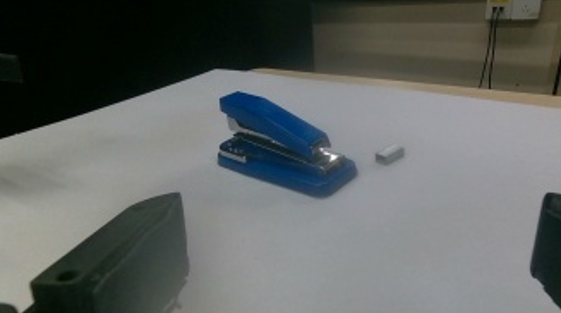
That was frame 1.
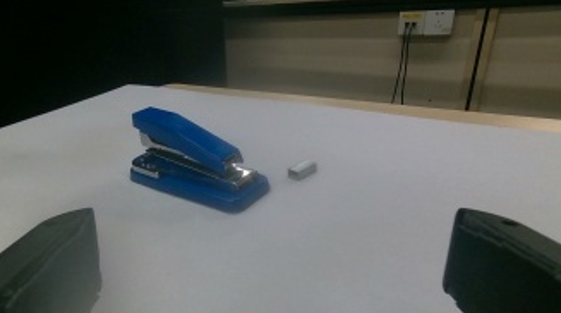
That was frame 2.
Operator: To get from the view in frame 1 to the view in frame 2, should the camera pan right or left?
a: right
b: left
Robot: a
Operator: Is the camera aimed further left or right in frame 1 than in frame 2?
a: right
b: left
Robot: b
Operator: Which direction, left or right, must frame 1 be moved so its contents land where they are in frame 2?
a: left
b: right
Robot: a
